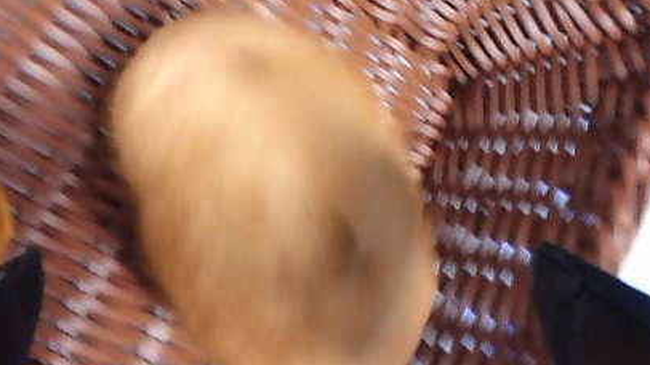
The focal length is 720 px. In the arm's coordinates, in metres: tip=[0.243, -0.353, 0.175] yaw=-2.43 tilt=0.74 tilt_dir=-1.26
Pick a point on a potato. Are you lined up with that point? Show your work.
Potato: at (276, 213)
Going straight down, the gripper lands at: (208, 297)
Error right in the picture ≈ 0.014 m
Error up in the picture ≈ 0.021 m
Picture right, in the arm's axes = (cos(yaw), sin(yaw)) = (cos(-2.43), sin(-2.43)) = (-0.757, -0.653)
Picture up, in the arm's axes = (-sin(yaw), cos(yaw)) = (0.653, -0.757)
Move = error right * picture right + error up * picture up = 0.014 * (-0.757, -0.653) + 0.021 * (0.653, -0.757) = (0.003, -0.025) m
Target = tip + move = (0.243, -0.353) + (0.003, -0.025) = (0.246, -0.378) m
Distance to move = sqrt(0.003^2 + (-0.025)^2) = 0.025 m
Lined up (within 0.02 m)? 0.025 >= 0.02, so no
